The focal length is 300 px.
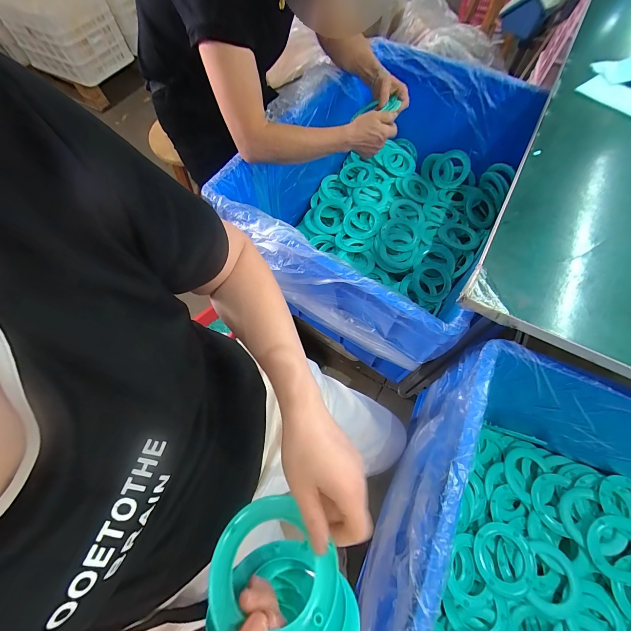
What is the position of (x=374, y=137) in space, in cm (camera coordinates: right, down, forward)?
(12.1, -36.5, 60.4)

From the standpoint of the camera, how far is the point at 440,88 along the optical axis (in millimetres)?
777

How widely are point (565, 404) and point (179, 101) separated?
36.14 inches

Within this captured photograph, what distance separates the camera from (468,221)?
86.9 centimetres

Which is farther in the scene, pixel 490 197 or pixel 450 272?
pixel 490 197

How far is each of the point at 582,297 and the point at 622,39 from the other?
232.4 centimetres

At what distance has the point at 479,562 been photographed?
0.55 meters

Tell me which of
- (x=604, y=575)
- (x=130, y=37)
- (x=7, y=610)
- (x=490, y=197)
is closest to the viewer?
(x=7, y=610)

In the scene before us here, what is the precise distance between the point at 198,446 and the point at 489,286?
40.5cm

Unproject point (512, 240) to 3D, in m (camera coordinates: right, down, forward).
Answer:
(0.290, -0.111, 0.435)

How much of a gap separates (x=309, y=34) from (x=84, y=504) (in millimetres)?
1128

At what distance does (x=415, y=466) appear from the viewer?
0.51 metres

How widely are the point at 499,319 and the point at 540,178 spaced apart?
10.75 inches

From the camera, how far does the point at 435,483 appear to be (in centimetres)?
36.2

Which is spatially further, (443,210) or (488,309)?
(443,210)

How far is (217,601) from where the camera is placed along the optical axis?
24.1 cm

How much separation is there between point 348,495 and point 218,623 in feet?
0.46

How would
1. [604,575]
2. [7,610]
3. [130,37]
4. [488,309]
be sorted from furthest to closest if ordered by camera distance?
1. [130,37]
2. [604,575]
3. [488,309]
4. [7,610]

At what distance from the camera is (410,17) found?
935mm

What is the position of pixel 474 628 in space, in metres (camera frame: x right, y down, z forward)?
(0.275, 0.544, 0.513)

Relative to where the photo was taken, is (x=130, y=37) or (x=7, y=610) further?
(x=130, y=37)

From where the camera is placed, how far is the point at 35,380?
150 millimetres

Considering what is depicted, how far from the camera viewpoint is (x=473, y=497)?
612mm
